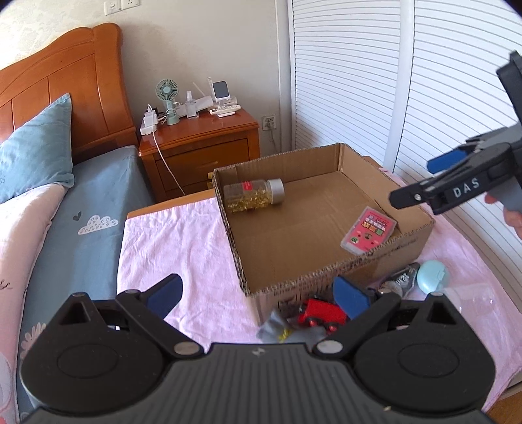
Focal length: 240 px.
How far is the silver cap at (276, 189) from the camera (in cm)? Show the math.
True size ~ 3.9 cm
Edges: (274, 179), (279, 203)
Size in the image = sqrt((279 - 274)**2 + (203 - 179)**2) = 25 px
Depth = focal length * true size / size in the image = 240 * 3.9 / 25 = 37.4 cm
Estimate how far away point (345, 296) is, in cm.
12.1
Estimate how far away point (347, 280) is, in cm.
12.3
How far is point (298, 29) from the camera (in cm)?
92.2
